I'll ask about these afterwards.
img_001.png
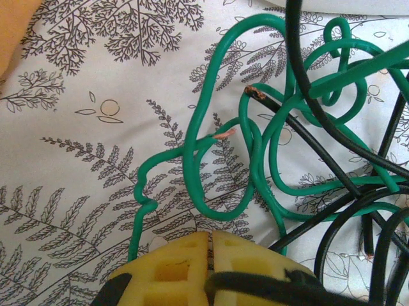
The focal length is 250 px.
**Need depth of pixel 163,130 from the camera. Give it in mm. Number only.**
102

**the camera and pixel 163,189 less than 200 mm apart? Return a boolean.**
True

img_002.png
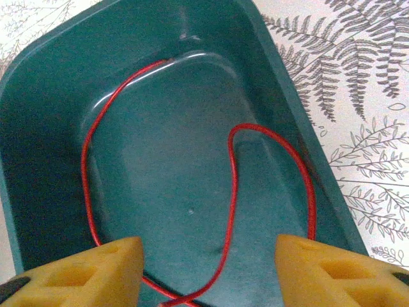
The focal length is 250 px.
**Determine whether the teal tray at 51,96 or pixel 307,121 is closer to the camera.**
pixel 307,121

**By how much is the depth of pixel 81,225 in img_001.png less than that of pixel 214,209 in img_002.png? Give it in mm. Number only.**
81

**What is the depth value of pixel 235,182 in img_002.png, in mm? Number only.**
170

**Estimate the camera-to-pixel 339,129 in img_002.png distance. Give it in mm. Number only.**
162

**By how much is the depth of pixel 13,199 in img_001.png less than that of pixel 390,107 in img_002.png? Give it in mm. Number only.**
64

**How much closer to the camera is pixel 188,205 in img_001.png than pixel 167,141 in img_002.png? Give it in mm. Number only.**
87

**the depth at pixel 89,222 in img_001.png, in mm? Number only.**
93

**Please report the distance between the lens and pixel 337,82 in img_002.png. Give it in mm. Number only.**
165

